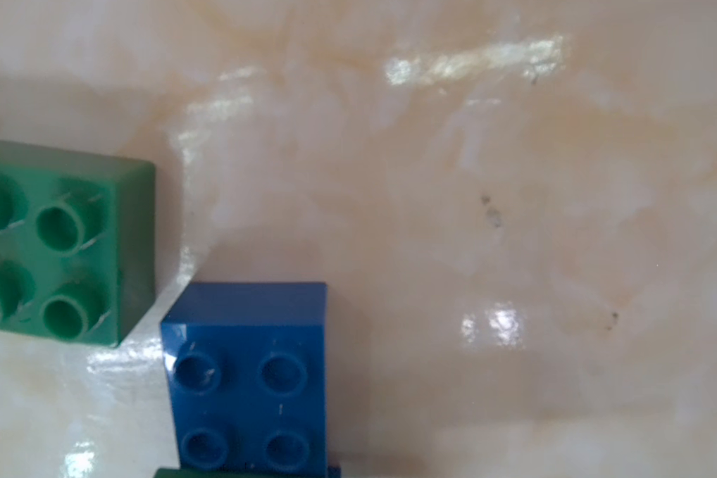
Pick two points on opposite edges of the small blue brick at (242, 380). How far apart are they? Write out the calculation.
True span ≈ 3.1 cm
Edge pixels: (168, 382), (324, 378)
Span in the image = √((324 − 168)² + (382 − 378)²) = 156 px
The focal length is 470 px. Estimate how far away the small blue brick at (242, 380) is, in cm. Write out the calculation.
Depth = focal length × true span ÷ span in the image = 470 × 3.1 ÷ 156 = 9.3 cm
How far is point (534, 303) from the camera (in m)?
0.103
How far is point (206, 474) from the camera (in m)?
0.097
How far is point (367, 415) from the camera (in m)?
0.116
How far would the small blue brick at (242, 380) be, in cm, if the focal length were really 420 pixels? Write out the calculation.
Depth = focal length × true span ÷ span in the image = 420 × 3.1 ÷ 156 = 8.3 cm
